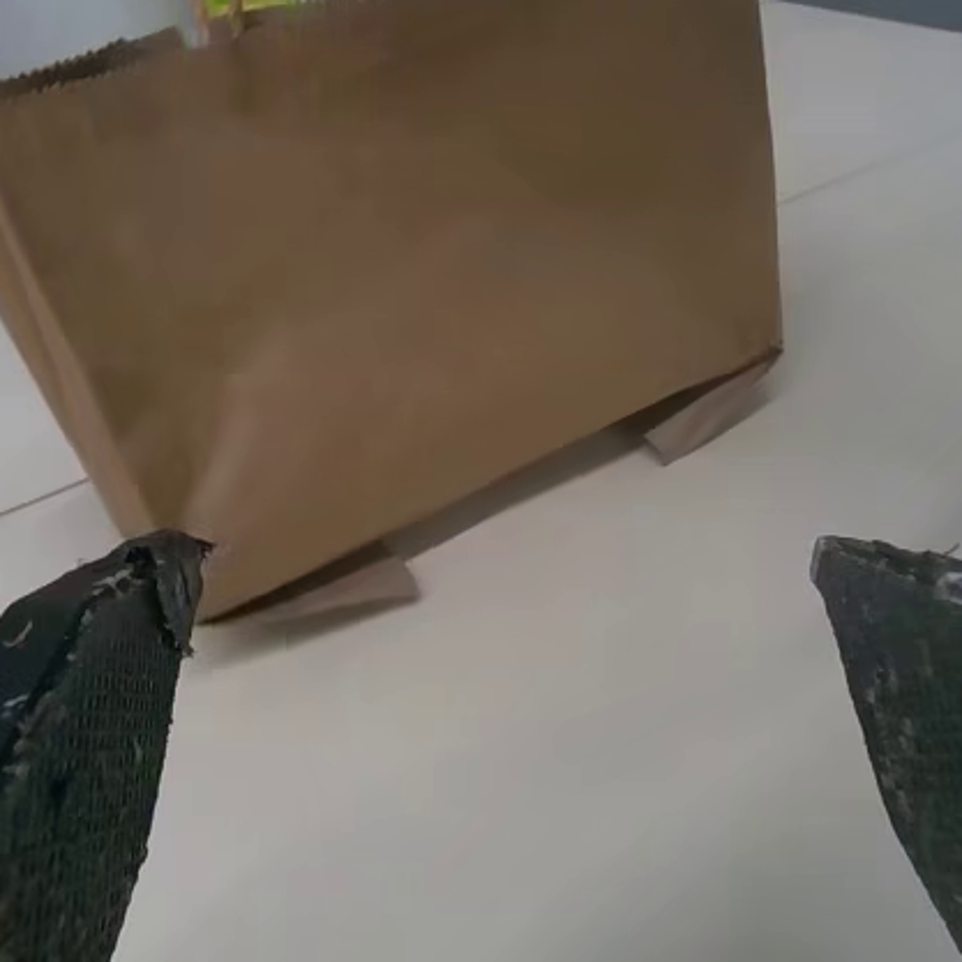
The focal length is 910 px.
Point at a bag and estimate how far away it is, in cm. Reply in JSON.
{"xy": [333, 264], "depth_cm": 21.5}
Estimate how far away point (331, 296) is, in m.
0.22
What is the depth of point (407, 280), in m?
0.23
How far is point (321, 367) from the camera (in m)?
0.22
